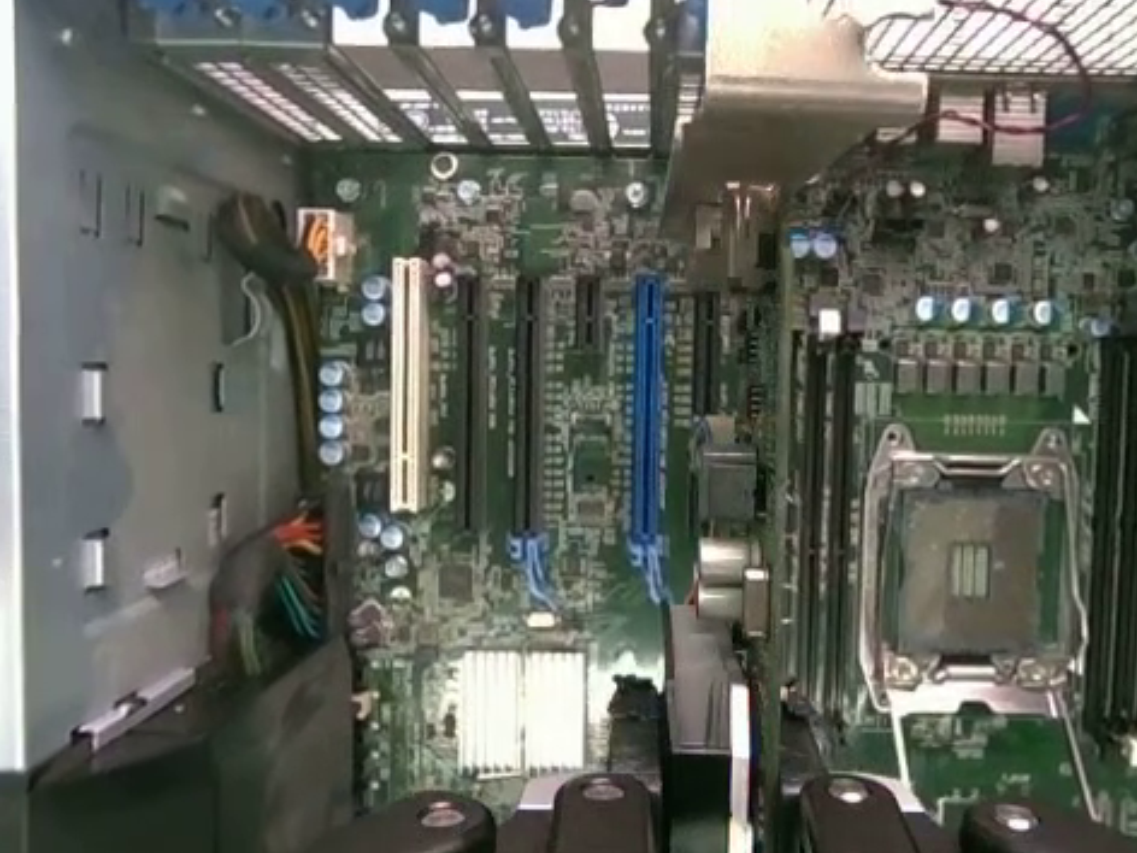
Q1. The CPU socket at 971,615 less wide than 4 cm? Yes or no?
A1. no

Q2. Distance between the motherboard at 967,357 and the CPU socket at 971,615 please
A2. About 9.1 cm apart.

